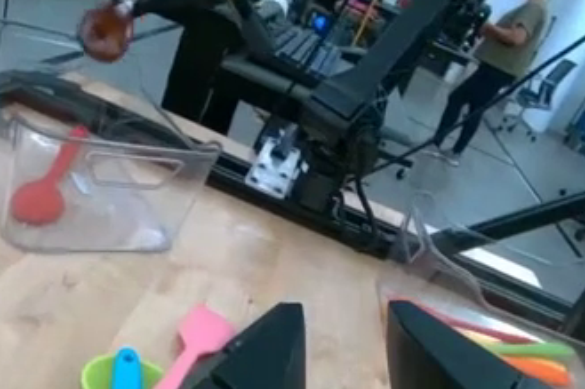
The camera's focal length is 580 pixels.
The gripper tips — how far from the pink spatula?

0.343 m

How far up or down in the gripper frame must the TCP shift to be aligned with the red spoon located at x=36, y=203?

0.078 m down

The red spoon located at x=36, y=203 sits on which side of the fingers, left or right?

left

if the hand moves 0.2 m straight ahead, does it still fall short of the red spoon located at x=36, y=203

yes

